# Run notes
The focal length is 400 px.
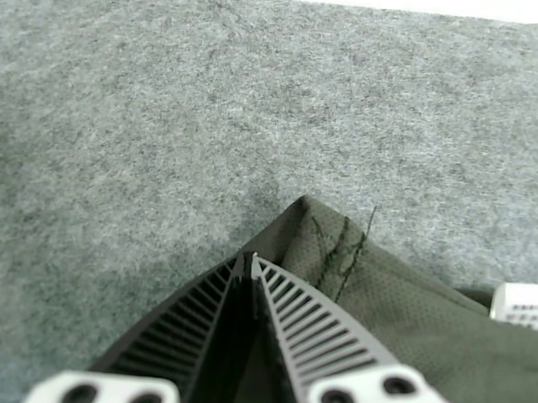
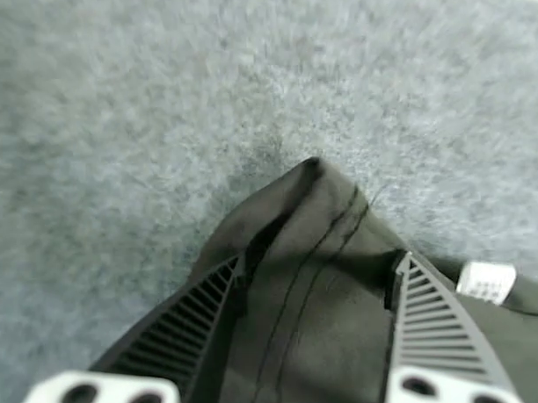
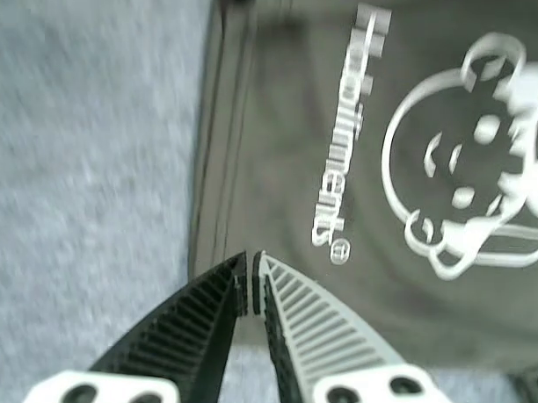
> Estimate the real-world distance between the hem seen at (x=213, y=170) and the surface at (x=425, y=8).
13.7 centimetres.
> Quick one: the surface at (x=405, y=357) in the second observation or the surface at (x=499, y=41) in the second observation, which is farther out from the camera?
The surface at (x=499, y=41) in the second observation.
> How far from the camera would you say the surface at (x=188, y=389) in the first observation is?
7.9 centimetres.
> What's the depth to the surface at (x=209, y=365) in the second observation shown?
9.2 centimetres.
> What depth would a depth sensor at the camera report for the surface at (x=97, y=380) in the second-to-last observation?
7.3 centimetres.
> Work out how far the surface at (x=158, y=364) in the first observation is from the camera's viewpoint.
8.5 centimetres.
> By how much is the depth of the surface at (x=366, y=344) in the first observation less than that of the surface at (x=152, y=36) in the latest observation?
11.3 centimetres.
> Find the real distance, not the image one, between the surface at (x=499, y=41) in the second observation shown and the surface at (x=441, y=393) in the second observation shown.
19.2 centimetres.
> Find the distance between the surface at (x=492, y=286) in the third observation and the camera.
24.9 centimetres.
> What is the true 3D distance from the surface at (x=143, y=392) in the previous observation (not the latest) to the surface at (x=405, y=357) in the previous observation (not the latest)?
5.2 centimetres.
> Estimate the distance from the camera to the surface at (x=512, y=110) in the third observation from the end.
20.7 centimetres.
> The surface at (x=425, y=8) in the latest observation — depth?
20.2 centimetres.
